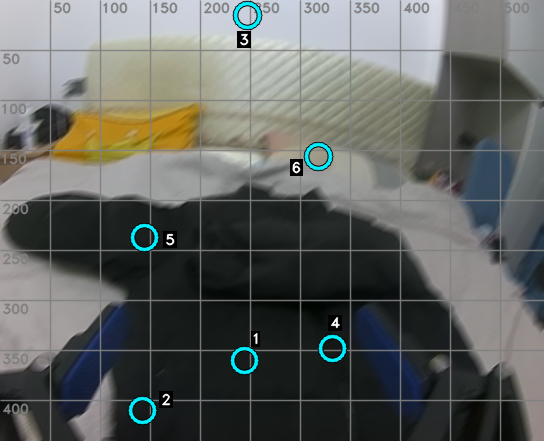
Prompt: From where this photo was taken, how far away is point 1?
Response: I'd say 262 millimeters.

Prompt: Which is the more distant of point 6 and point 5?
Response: Point 6 is deeper.

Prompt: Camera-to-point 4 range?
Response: Its depth is about 294 millimeters.

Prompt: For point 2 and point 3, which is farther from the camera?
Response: Point 3 lies farther out.

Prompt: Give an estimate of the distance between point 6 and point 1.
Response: I get 778 millimeters.

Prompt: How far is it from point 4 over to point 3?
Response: It comes to 1217 millimeters.

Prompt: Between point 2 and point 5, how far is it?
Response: I get 272 millimeters.

